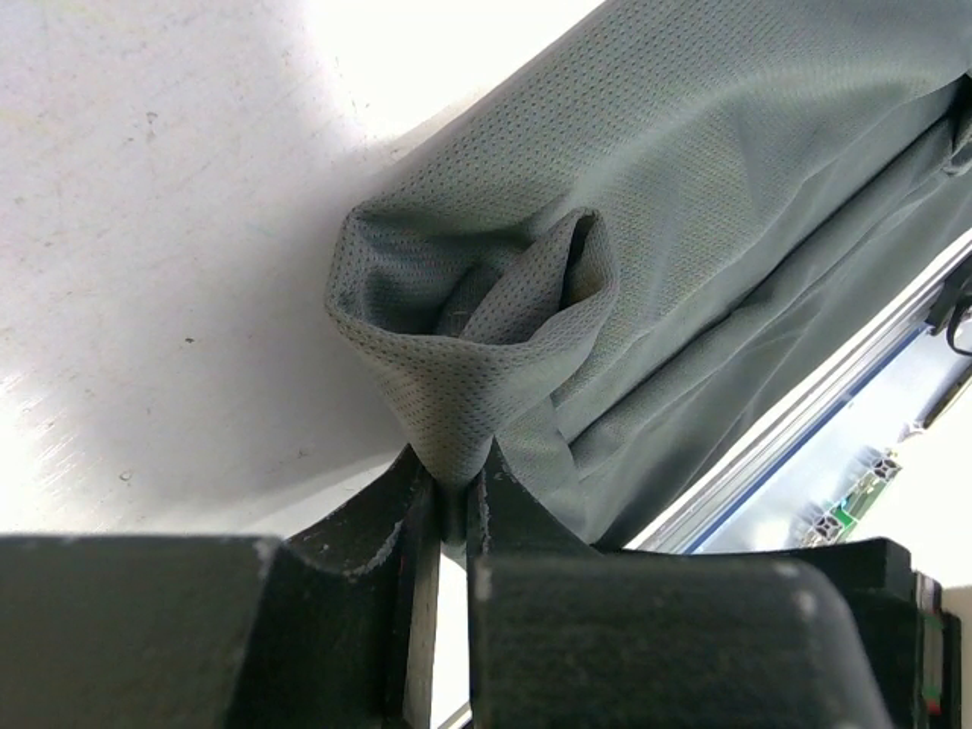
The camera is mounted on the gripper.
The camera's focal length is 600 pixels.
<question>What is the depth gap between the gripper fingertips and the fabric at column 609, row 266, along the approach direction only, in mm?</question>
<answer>15mm.</answer>
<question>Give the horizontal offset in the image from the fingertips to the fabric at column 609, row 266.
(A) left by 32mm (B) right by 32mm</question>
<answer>B</answer>
